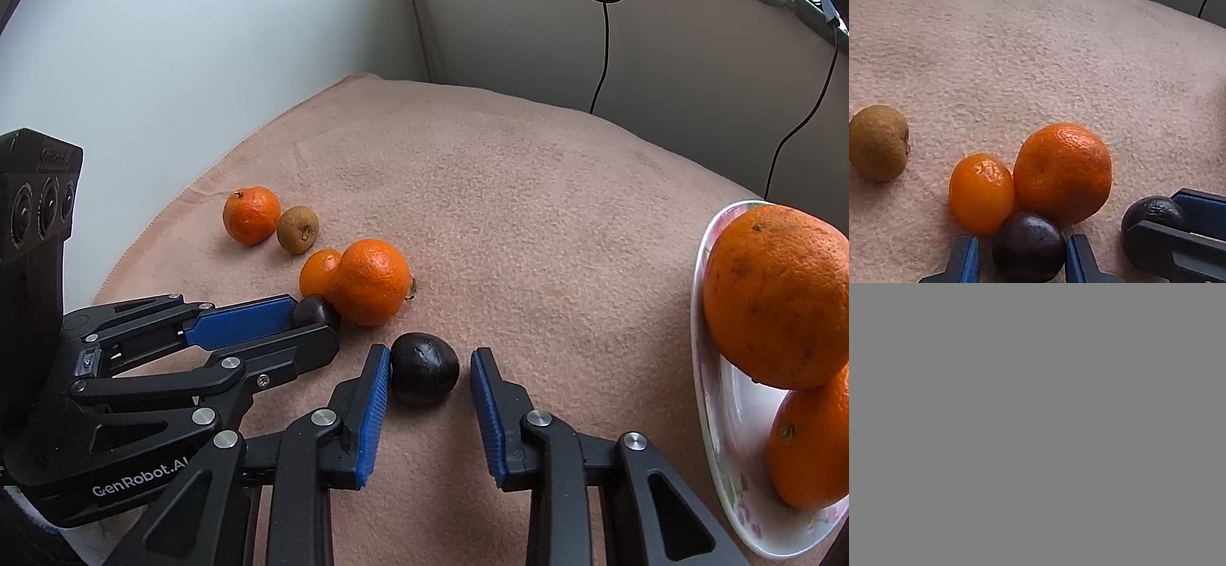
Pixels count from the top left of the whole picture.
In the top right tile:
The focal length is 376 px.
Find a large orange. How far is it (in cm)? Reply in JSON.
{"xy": [1064, 172], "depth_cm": 12.4}
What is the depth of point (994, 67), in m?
0.18
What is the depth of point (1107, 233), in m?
0.14
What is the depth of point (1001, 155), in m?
0.15
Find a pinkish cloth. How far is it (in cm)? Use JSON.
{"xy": [967, 36], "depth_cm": 19.4}
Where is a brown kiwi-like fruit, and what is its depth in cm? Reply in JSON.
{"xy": [878, 142], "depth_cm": 12.1}
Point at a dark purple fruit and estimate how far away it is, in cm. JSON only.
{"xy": [1027, 247], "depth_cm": 11.4}
